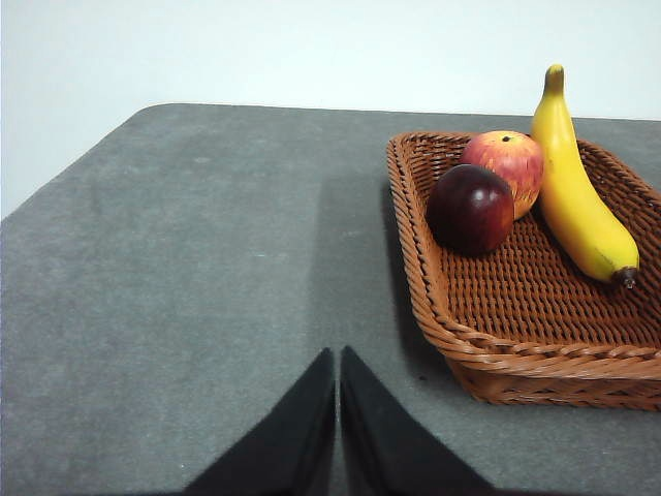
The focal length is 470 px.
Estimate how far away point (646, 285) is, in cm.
31.8
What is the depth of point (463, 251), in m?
0.352
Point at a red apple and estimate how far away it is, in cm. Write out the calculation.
Location: (506, 166)
Endpoints: (481, 133), (537, 194)
Span in pixels = √((537 - 481)² + (194 - 133)²) = 83 px
Physical span ≈ 6.8 cm
Distance = focal length · physical span / span in pixels = 470 · 6.8 / 83 = 38.5 cm
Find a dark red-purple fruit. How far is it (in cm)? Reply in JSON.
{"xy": [472, 210], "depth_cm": 33.0}
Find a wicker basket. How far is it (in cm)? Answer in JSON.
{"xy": [470, 342], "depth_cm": 21.1}
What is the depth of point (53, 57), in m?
0.652
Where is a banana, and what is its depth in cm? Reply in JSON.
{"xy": [578, 190], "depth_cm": 36.5}
